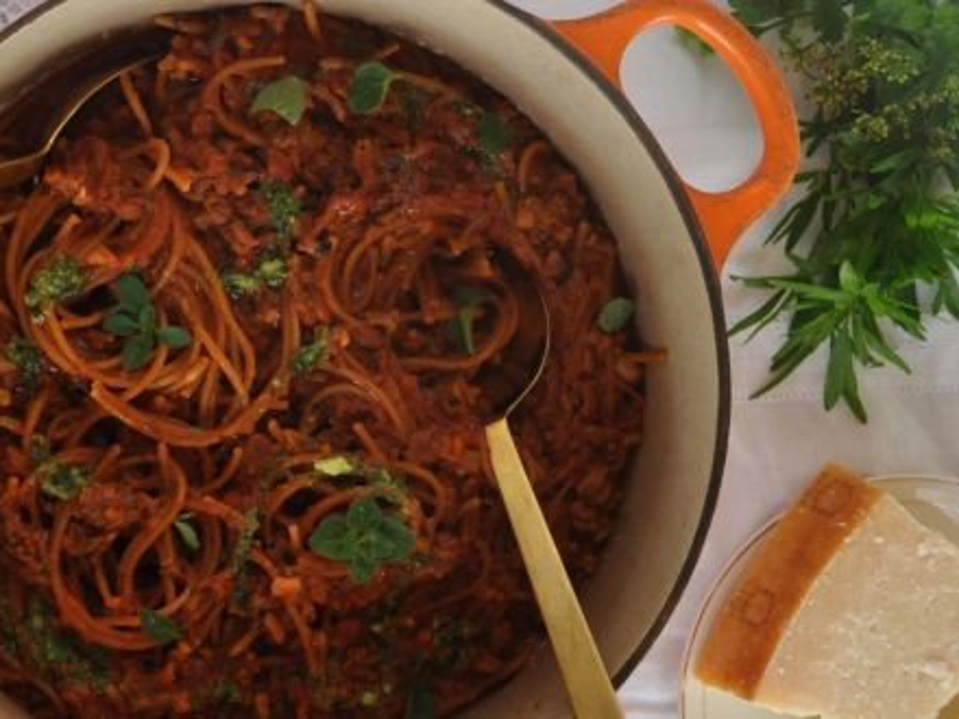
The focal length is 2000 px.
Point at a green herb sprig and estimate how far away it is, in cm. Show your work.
Position in the image: (362, 539)
Edges: (310, 537), (415, 541)
Span in pixels = sqrt((415 - 310)^2 + (541 - 537)^2) = 105 px
Physical span: about 3.5 cm
Distance = focal length * physical span / span in pixels = 2000 * 3.5 / 105 = 66.7 cm
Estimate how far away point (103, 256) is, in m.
0.661
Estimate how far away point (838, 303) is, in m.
0.718
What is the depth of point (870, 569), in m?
0.742
